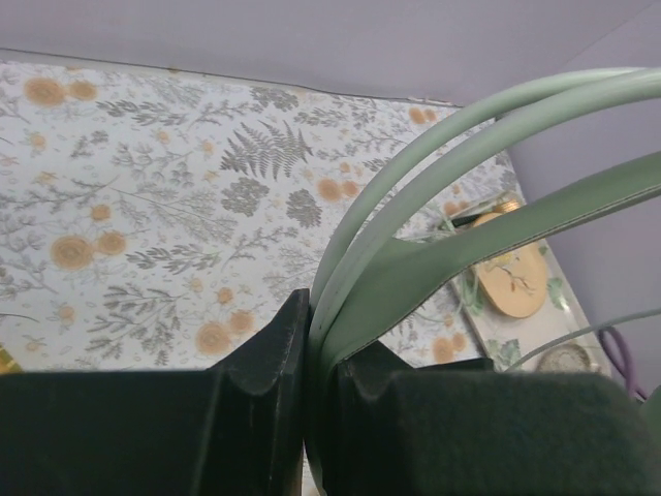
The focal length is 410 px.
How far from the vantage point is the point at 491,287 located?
71.9 centimetres

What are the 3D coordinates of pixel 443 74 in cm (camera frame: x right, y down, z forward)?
(23.2, -33.8, 77.0)

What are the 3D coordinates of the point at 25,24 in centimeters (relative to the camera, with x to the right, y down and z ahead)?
(-34.7, -26.5, 46.8)

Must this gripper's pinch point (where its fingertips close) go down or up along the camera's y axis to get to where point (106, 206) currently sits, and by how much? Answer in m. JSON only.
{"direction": "up", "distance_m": 0.071}

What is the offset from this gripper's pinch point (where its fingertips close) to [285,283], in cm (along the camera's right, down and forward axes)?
(-4.9, 2.5, 40.2)

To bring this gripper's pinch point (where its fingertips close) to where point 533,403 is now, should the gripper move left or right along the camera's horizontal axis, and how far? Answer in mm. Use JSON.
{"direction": "right", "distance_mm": 18}

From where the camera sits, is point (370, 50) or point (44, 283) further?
point (370, 50)

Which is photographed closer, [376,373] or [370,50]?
[376,373]

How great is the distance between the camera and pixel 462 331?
68.0 cm

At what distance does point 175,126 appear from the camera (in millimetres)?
543

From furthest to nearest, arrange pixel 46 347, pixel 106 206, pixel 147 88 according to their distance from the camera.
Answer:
pixel 147 88
pixel 106 206
pixel 46 347

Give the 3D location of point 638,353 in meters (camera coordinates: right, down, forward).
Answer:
(0.616, 0.199, 0.779)

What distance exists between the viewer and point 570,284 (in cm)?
87.0

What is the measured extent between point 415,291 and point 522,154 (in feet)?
3.210

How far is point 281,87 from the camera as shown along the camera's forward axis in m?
0.656

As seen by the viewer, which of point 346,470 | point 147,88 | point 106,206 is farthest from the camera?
point 147,88

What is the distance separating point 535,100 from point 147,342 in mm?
451

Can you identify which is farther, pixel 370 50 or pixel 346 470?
pixel 370 50

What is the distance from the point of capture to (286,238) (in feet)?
1.883

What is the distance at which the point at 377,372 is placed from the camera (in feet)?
0.255

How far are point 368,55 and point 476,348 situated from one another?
523 millimetres

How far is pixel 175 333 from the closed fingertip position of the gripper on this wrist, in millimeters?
367

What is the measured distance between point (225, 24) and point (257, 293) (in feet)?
1.189

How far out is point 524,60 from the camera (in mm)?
792

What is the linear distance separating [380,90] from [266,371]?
77.2 centimetres

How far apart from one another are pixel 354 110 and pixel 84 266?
1.639 feet

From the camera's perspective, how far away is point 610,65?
0.772 m
